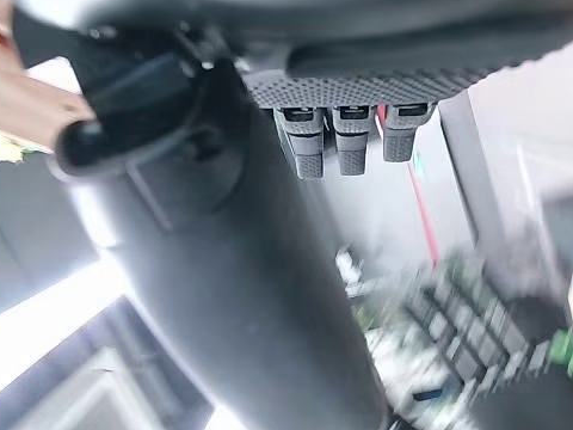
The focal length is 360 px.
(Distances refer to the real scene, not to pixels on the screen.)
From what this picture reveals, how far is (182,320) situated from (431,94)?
0.069 meters

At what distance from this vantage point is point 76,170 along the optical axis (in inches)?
2.05

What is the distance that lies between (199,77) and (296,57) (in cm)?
1.5

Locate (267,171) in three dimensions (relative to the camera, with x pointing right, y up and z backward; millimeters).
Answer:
(-3, 8, -63)

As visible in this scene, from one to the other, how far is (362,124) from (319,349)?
3.79 inches

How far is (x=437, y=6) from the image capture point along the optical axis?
4.4 centimetres

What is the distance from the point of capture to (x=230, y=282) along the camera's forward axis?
6.7 centimetres

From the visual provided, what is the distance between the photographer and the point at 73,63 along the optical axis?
49 millimetres

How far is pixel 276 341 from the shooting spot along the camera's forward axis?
0.249 feet

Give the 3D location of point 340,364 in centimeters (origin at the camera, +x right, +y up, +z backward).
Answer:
(1.3, -3.6, -8.6)

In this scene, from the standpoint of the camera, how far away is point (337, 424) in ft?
0.305

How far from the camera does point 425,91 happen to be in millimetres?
72

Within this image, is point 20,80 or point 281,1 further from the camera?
point 20,80

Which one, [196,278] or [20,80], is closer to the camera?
[196,278]

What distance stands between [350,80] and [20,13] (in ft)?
0.166

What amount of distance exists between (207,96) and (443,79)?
1.63 inches

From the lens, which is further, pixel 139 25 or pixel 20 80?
pixel 20 80

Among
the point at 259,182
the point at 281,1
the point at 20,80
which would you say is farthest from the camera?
the point at 20,80

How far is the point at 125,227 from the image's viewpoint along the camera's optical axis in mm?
59

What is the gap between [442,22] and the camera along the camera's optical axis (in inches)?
1.86

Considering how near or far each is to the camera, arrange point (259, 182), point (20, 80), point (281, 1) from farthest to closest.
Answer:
point (20, 80) → point (259, 182) → point (281, 1)

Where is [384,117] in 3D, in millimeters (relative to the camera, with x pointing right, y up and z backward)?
(39, 39, -141)
